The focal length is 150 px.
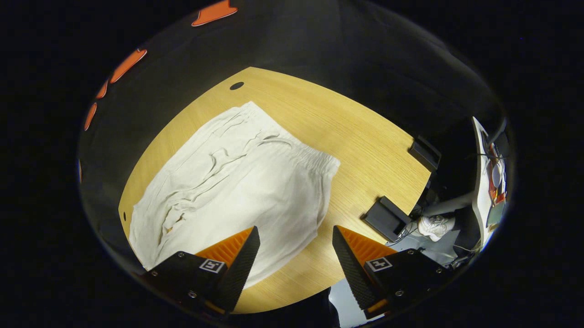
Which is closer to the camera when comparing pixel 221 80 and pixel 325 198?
pixel 325 198

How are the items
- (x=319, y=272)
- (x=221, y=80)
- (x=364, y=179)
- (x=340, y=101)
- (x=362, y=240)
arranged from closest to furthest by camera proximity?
(x=362, y=240) → (x=319, y=272) → (x=364, y=179) → (x=340, y=101) → (x=221, y=80)

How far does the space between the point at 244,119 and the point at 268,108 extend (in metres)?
0.071

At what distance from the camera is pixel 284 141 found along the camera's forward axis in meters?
0.265

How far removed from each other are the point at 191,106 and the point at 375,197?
647mm

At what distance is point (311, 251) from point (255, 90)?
0.478m

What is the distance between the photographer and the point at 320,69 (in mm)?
561

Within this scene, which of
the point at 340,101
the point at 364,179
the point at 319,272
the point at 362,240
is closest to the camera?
the point at 362,240

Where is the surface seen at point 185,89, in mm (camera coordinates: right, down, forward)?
(-408, -337, 362)

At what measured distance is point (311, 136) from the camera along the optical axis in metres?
0.278

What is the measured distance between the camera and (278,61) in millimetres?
517

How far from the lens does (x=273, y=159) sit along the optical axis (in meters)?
0.252

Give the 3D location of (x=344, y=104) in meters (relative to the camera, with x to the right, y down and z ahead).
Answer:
(0.126, -0.176, 0.312)

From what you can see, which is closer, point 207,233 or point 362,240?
point 362,240

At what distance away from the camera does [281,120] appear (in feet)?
1.004

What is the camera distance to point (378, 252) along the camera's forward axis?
0.078 meters

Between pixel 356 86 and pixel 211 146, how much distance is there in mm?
738

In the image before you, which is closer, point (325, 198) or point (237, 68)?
point (325, 198)

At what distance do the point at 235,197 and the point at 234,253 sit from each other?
155mm

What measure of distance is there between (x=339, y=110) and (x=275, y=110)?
0.150 metres

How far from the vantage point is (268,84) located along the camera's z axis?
15.52 inches

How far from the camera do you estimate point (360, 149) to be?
25.4cm

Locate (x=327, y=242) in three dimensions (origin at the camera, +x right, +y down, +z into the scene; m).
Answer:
(0.053, 0.130, 0.193)
